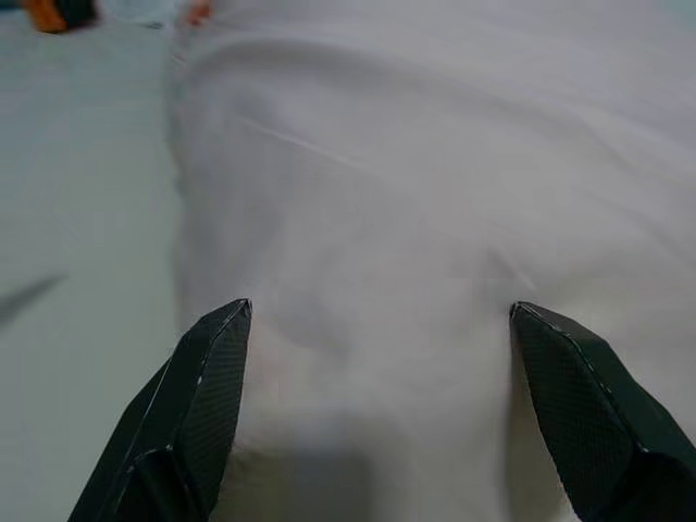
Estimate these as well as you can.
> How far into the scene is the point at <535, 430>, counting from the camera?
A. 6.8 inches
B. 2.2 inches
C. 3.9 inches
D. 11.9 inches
C
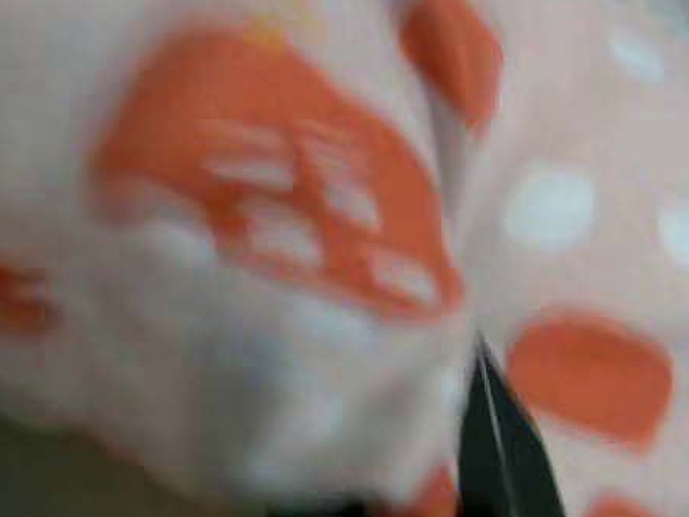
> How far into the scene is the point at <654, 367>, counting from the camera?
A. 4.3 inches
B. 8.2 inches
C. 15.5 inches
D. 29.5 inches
A
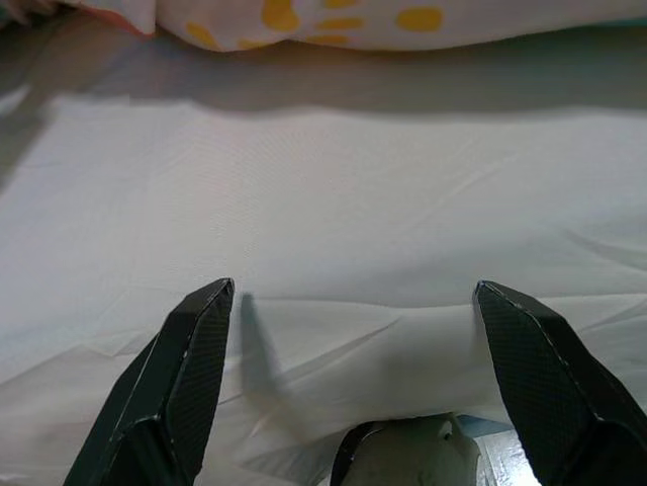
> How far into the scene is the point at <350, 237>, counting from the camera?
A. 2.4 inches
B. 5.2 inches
B
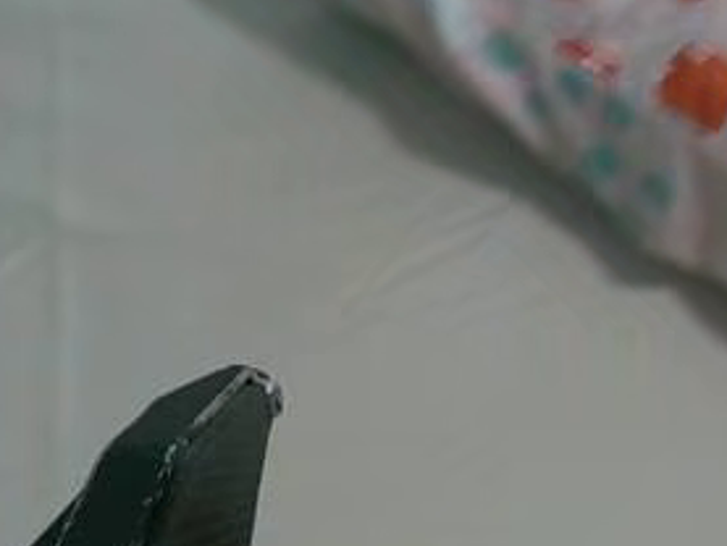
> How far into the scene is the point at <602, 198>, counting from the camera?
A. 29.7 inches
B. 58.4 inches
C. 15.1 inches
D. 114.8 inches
C
